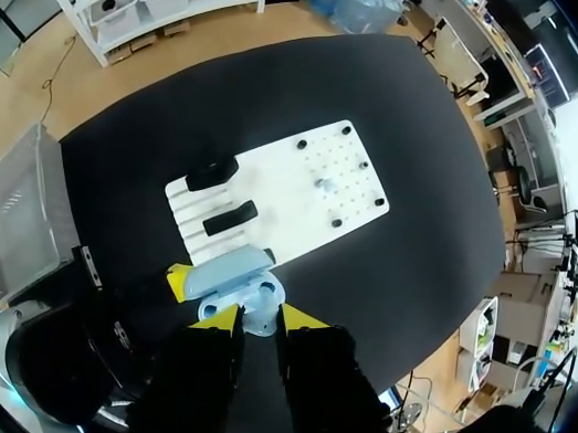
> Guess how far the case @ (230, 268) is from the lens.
10.7 cm.
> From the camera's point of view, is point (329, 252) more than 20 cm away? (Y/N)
Y.
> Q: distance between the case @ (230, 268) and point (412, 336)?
40.1 cm.
